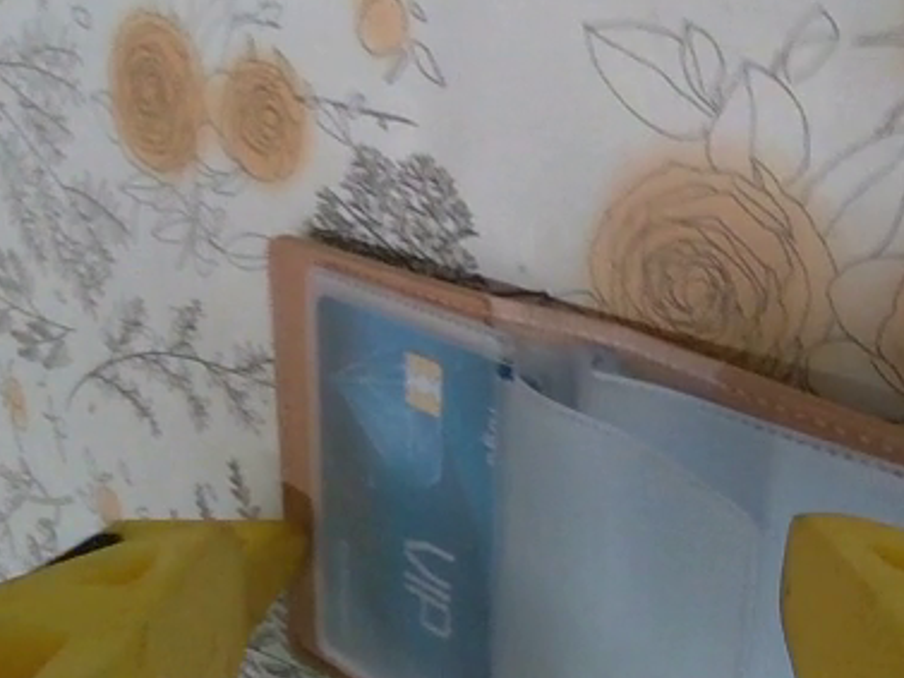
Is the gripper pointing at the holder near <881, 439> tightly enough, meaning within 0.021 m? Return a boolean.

False

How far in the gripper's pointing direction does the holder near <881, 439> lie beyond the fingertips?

About 2.9 cm along the axis.

